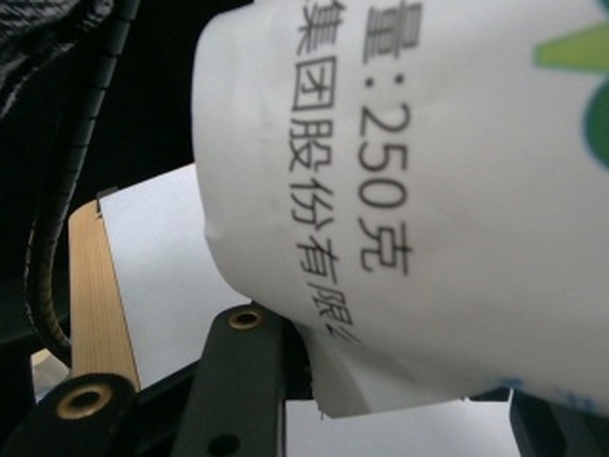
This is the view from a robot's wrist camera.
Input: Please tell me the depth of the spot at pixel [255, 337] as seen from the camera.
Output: 3.1 in.
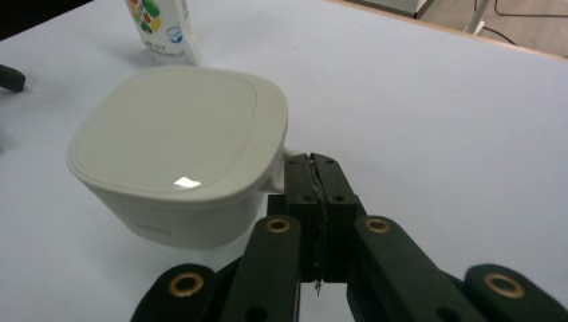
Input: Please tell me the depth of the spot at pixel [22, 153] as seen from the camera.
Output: 10.7 in.
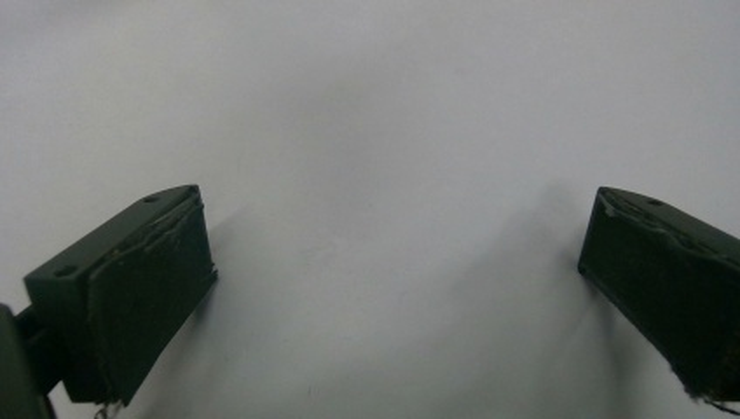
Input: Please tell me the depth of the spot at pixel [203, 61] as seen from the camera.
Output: 4.8 in.
